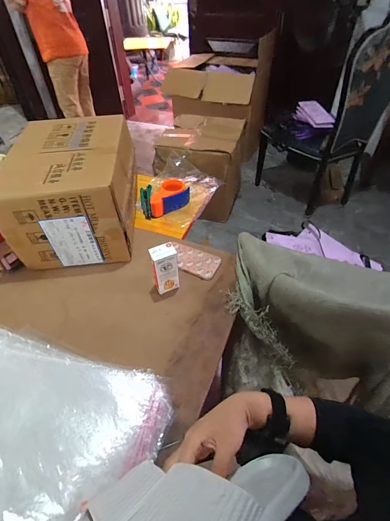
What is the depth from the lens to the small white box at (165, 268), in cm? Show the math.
Opposite edges: (160, 244), (170, 291)
Physical span across the view ≈ 11.5 cm
Span in the image = sqrt((170 - 160)^2 + (291 - 244)^2) = 48 px
Focal length ≈ 300 px
Depth = focal length * physical span / span in the image = 300 * 11.5 / 48 = 71.9 cm
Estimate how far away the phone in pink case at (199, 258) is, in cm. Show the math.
Opposite edges: (171, 243), (221, 262)
Physical span across the view ≈ 14.6 cm
Span in the image = sqrt((221 - 171)^2 + (262 - 243)^2) = 53 px
Depth = focal length * physical span / span in the image = 300 * 14.6 / 53 = 82.6 cm
